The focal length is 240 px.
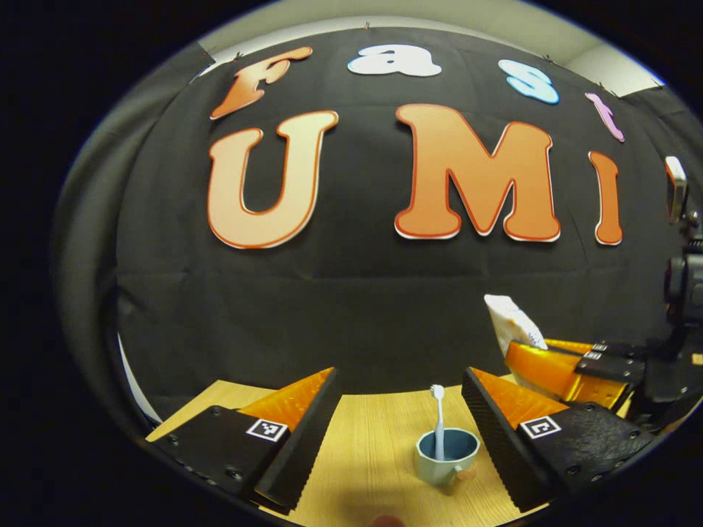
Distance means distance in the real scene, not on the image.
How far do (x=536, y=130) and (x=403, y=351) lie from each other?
66.0 centimetres

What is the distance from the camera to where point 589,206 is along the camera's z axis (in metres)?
0.344

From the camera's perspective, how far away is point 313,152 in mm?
382

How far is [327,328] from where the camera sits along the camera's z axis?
1.382 feet

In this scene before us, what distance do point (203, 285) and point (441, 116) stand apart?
24.65 inches

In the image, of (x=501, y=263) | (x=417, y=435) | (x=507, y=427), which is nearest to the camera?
(x=507, y=427)

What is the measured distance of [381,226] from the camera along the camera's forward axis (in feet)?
1.286

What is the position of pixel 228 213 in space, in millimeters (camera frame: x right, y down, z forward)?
(-248, -111, 409)

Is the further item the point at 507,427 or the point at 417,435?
the point at 417,435

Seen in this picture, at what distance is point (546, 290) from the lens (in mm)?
386

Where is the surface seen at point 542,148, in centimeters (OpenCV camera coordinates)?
(42.1, -31.8, 34.3)

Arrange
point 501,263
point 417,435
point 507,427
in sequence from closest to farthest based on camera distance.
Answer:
point 507,427 → point 417,435 → point 501,263

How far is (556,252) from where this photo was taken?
1.220 ft

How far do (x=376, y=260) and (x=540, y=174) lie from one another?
42.4 cm

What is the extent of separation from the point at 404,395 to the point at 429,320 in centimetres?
20.5

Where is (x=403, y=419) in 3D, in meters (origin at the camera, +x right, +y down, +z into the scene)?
(0.081, 0.334, 0.343)

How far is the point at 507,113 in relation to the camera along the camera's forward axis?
0.347 m

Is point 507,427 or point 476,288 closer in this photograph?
point 507,427

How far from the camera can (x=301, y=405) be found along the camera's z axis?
0.312 feet

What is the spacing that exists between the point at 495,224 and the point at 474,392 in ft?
1.273

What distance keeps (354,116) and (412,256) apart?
0.328 m

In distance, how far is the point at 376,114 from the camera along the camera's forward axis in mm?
367
